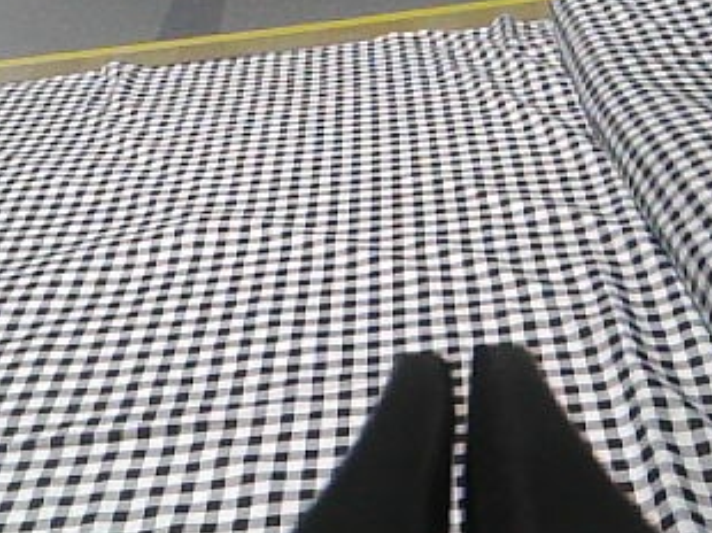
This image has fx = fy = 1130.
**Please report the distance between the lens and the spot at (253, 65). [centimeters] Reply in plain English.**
From the viewpoint of this photo, the spot at (253, 65) is 147.2 cm away.

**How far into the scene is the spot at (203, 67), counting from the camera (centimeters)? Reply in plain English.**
The spot at (203, 67) has a depth from the camera of 149.3 cm.

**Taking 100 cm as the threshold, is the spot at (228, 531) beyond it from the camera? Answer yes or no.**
No

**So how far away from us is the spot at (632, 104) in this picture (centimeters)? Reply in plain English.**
The distance from the camera to the spot at (632, 104) is 108.1 cm.

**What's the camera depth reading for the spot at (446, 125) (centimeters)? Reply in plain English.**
In camera coordinates, the spot at (446, 125) has a depth of 122.2 cm.

